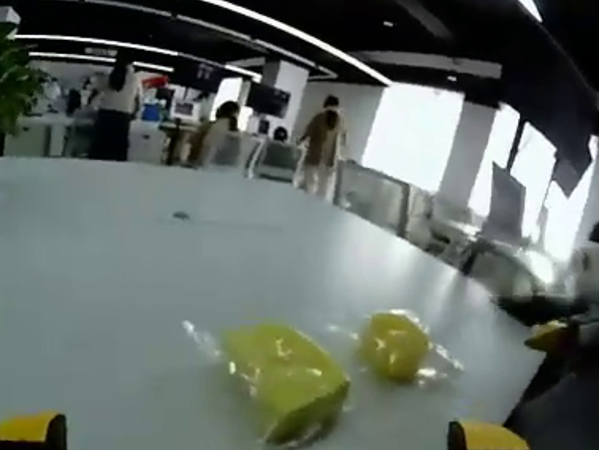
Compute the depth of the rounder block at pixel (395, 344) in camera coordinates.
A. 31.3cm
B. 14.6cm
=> A
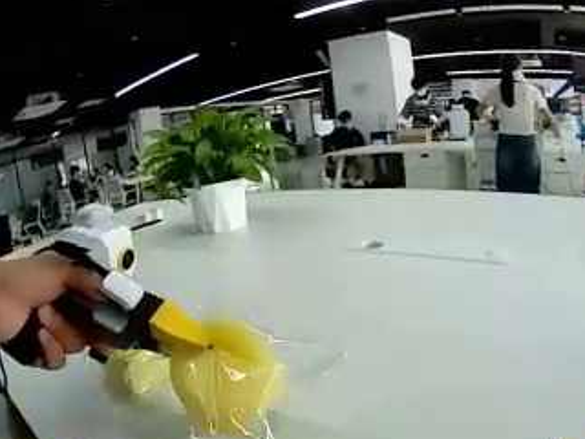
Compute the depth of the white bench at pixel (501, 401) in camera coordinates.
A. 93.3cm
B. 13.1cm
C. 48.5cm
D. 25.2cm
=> D
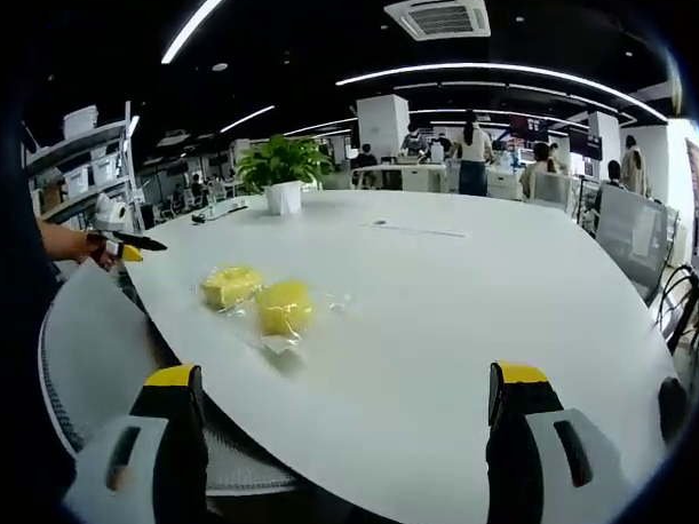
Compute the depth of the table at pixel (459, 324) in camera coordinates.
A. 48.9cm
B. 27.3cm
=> B
